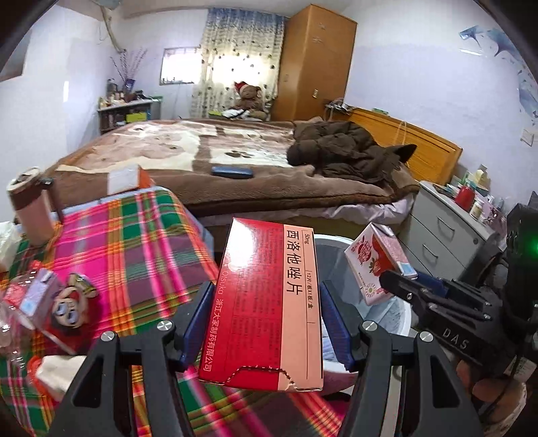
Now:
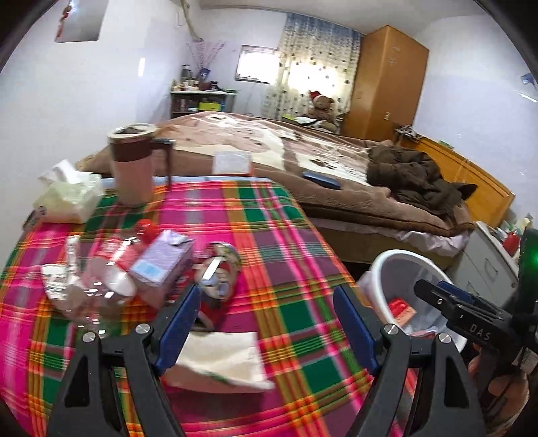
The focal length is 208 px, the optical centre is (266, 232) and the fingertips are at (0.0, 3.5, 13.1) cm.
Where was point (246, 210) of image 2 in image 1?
[125, 228]
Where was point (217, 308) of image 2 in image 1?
[78, 334]
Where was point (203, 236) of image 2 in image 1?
[83, 264]
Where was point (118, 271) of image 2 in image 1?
[16, 310]
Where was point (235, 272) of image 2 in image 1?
[85, 298]
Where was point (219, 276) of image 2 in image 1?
[68, 305]
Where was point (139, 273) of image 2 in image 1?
[22, 311]
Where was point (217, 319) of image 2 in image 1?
[77, 344]
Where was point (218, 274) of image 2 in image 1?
[68, 303]
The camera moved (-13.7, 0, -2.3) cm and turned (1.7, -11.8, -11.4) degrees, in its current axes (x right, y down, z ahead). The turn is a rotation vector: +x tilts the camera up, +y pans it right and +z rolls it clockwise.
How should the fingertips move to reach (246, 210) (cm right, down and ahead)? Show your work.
Match in image 1: (125, 228)
Lens distortion: too large to triangulate
Depth by eye: about 36.5 cm
Right of the camera = (x - centre x) * depth / focal length = (246 - 266) * 36.5 / 208 = -3.5 cm
Down from the camera = (y - centre y) * depth / focal length = (210 - 232) * 36.5 / 208 = -3.9 cm
From the fingertips = (right, down, depth) - fingertips = (-3.5, -3.9, 36.5) - (0.0, 3.5, 13.1) = (-3.5, -7.4, 23.4) cm
Between the fingers? no
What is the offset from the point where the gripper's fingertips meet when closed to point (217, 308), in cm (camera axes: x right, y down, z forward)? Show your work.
Match in image 1: (78, 334)
Lens distortion: too large to triangulate
Depth by eye: about 17.2 cm
Right of the camera: about -4.3 cm
Down from the camera: about 6.8 cm
From the fingertips = (right, down, depth) - fingertips = (-4.3, 6.8, 17.2) - (0.0, 3.5, 13.1) = (-4.3, 3.3, 4.1) cm
Between the fingers? no
